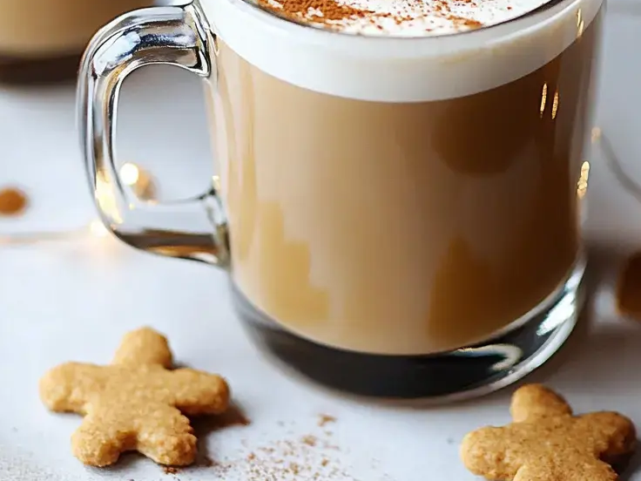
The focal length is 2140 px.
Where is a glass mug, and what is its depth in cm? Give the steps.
Position in the image: (378, 159)
Opposite edges: (151, 8), (574, 315)
Span in pixels = sqrt((574 - 151)^2 + (315 - 8)^2) = 523 px
Real span: about 10.7 cm
Depth = focal length * real span / span in pixels = 2140 * 10.7 / 523 = 43.8 cm
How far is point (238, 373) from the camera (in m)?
0.465
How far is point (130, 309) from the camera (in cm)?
48.1
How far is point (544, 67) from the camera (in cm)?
42.2
